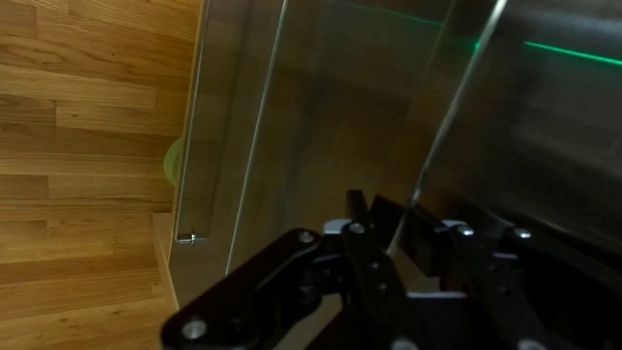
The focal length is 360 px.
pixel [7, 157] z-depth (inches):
28.7
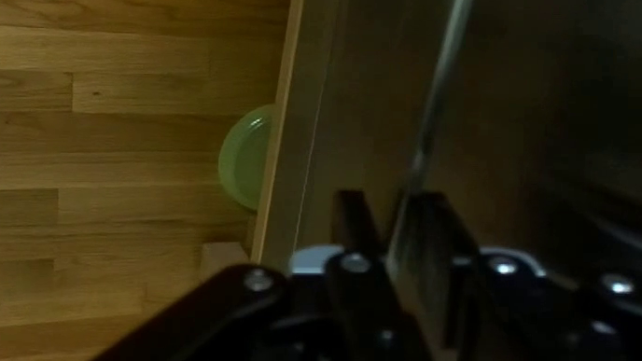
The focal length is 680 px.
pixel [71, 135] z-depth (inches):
36.0
